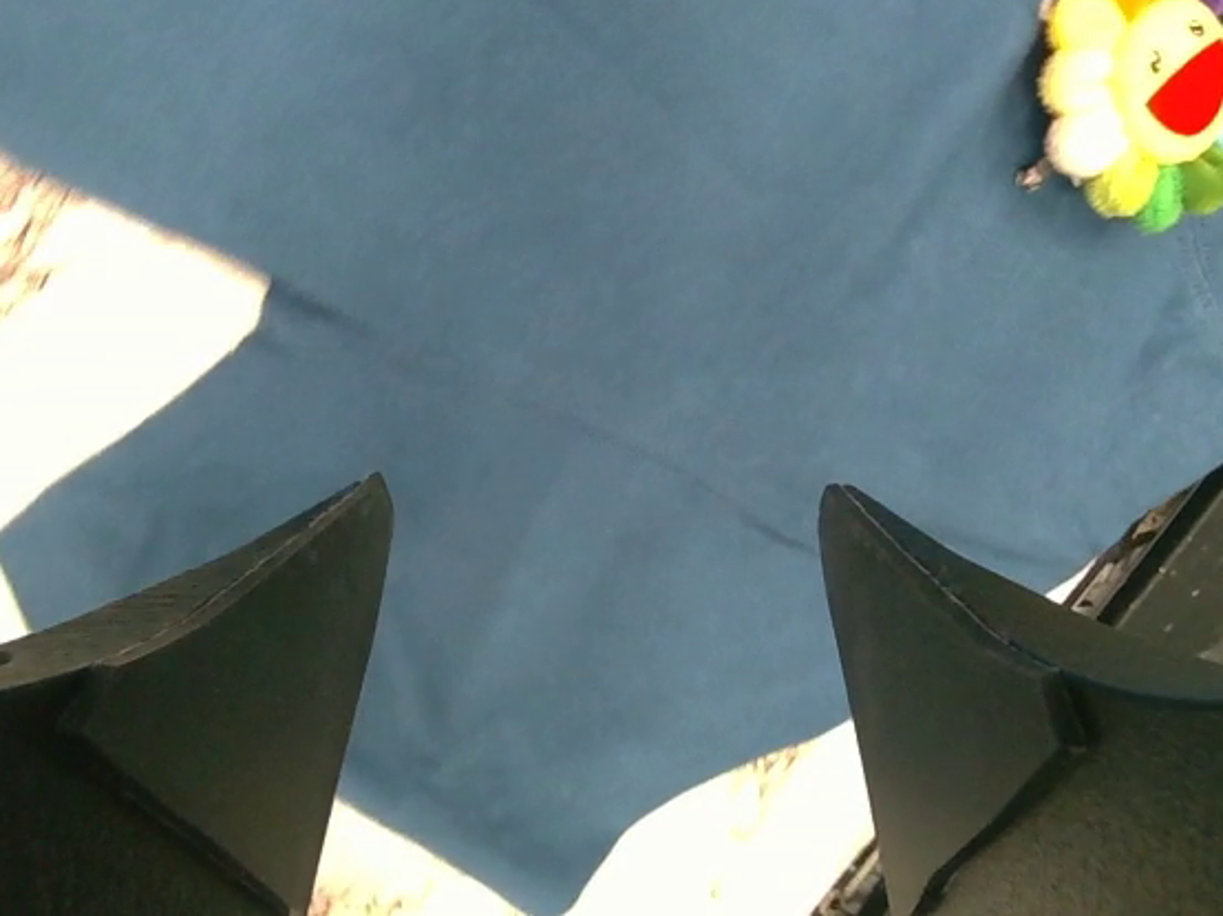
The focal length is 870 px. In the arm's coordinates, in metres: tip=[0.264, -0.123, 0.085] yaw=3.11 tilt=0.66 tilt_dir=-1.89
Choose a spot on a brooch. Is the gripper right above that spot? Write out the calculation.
Brooch: at (1153, 71)
Spot straight below the gripper: (555, 406)
Offset right in the image ~ 0.143 m
Offset up in the image ~ 0.081 m
Image right, in the arm's axes = (cos(yaw), sin(yaw)) = (cos(3.11), sin(3.11)) = (-1.000, 0.032)
Image up, in the arm's axes = (-sin(yaw), cos(yaw)) = (-0.032, -1.000)
Move = offset right * image right + offset up * image up = 0.143 * (-1.000, 0.032) + 0.081 * (-0.032, -1.000) = (-0.146, -0.076) m
Goal = tip + move = (0.264, -0.123) + (-0.146, -0.076) = (0.118, -0.199) m
Distance to move = sqrt((-0.146)**2 + (-0.076)**2) = 0.165 m
Lined up (within 0.02 m)? 0.165 >= 0.02, so no
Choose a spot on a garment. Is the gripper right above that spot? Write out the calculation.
Garment: at (614, 160)
Spot straight below the gripper: (555, 406)
Offset right in the image ~ 0.014 m
Offset up in the image ~ 0.059 m
Image right, in the arm's axes = (cos(yaw), sin(yaw)) = (cos(3.11), sin(3.11)) = (-1.000, 0.032)
Image up, in the arm's axes = (-sin(yaw), cos(yaw)) = (-0.032, -1.000)
Move = offset right * image right + offset up * image up = 0.014 * (-1.000, 0.032) + 0.059 * (-0.032, -1.000) = (-0.016, -0.059) m
Goal = tip + move = (0.264, -0.123) + (-0.016, -0.059) = (0.248, -0.182) m
Distance to move = sqrt((-0.016)**2 + (-0.059)**2) = 0.061 m
Lined up (within 0.02 m)? 0.061 >= 0.02, so no
